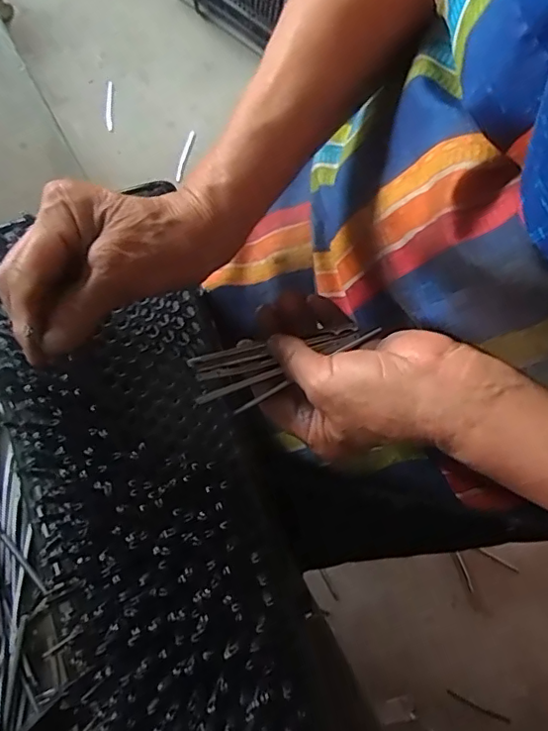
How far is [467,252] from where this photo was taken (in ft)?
0.858

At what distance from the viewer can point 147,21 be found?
1120 millimetres

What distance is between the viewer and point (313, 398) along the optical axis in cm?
29.9

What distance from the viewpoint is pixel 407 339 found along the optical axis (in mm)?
301

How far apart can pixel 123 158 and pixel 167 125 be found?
0.363ft

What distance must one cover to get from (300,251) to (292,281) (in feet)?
0.084

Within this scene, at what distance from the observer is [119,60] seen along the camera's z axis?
110.1cm

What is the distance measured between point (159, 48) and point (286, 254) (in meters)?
0.885

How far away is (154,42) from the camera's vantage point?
3.654ft

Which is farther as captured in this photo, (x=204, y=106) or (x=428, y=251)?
(x=204, y=106)

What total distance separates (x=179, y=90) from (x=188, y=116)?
0.061 metres

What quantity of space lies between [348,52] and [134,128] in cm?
88.3

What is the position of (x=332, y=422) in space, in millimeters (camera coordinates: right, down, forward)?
(31, 30, 298)

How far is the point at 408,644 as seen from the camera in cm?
89.3

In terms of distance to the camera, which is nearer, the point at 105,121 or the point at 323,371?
the point at 323,371

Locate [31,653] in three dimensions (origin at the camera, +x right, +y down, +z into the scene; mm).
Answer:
(-180, 213, 414)

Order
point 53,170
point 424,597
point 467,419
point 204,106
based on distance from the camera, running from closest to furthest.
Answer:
point 467,419 < point 53,170 < point 424,597 < point 204,106

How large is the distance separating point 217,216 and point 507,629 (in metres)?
0.888

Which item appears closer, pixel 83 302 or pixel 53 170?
pixel 83 302

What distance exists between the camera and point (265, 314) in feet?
1.141

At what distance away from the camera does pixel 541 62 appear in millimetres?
191

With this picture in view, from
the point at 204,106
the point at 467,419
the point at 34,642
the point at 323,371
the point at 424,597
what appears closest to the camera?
the point at 467,419

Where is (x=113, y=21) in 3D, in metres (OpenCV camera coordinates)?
(-0.322, -0.688, 1.118)
